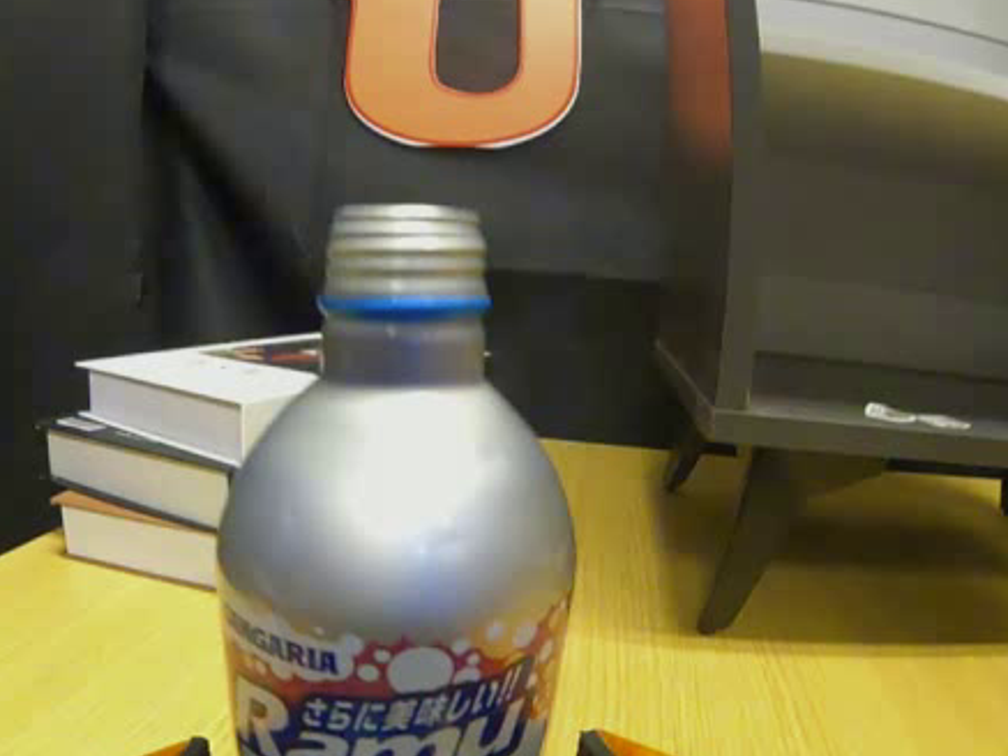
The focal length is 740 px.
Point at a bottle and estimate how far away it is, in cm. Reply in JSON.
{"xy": [393, 542], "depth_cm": 10.2}
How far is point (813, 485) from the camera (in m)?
0.33
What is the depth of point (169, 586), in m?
0.38
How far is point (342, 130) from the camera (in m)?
0.75
